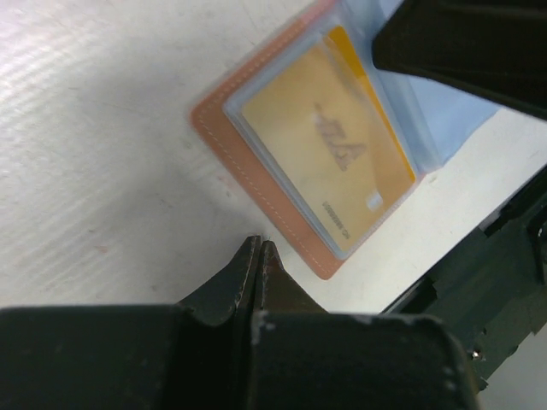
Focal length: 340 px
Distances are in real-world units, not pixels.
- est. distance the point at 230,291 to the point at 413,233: 5.7 inches.
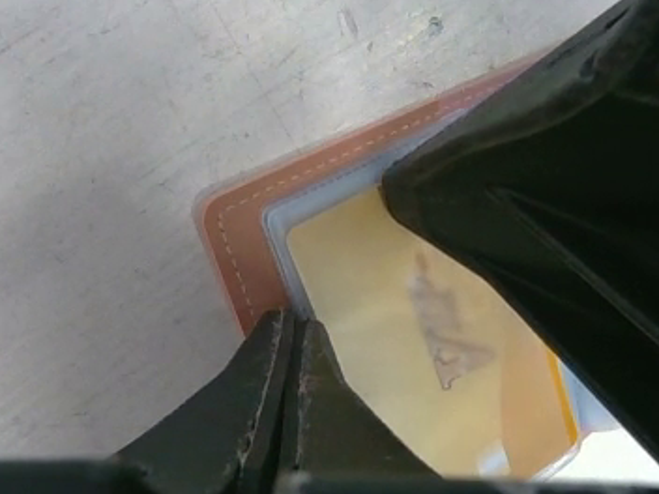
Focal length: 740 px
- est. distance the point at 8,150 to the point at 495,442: 5.2 inches.
